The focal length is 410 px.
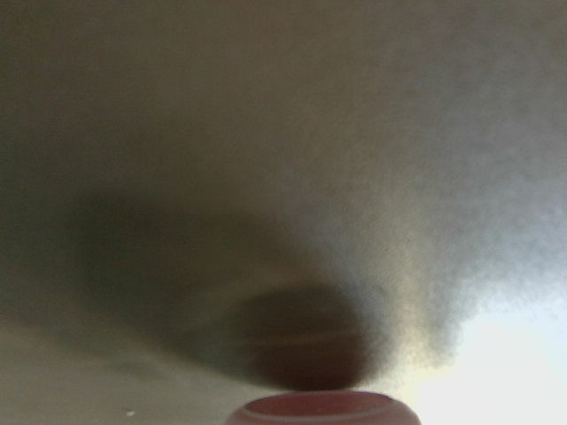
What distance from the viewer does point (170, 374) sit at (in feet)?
0.414

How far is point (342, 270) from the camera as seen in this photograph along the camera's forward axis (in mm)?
75

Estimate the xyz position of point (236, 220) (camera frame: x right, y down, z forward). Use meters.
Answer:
(-0.007, 0.002, 0.063)

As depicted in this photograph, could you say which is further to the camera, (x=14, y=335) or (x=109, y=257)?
(x=14, y=335)

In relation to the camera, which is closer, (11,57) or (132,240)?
(11,57)

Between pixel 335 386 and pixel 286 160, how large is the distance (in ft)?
0.345

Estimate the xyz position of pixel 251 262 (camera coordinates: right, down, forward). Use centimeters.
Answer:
(-0.6, 0.9, 7.3)

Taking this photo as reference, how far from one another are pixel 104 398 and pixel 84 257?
104 mm

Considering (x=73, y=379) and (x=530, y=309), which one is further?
(x=73, y=379)

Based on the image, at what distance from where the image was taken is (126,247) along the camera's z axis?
0.070 meters

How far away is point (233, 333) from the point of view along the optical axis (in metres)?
0.100

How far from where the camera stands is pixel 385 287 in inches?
3.15

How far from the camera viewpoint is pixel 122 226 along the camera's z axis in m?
0.065

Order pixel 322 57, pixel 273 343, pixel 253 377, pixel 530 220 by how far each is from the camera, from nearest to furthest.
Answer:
pixel 322 57 → pixel 530 220 → pixel 273 343 → pixel 253 377

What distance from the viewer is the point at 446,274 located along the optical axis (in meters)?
0.076

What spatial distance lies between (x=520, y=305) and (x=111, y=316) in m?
0.089

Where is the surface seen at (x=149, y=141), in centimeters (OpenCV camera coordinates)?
(-1.7, -0.9, 5.1)

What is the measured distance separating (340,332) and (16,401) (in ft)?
0.449

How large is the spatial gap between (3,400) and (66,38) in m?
0.169

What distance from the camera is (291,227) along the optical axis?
0.065m

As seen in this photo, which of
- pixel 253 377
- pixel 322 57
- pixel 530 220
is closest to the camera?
pixel 322 57

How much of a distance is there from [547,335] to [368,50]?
0.092 m

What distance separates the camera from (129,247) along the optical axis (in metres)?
0.070
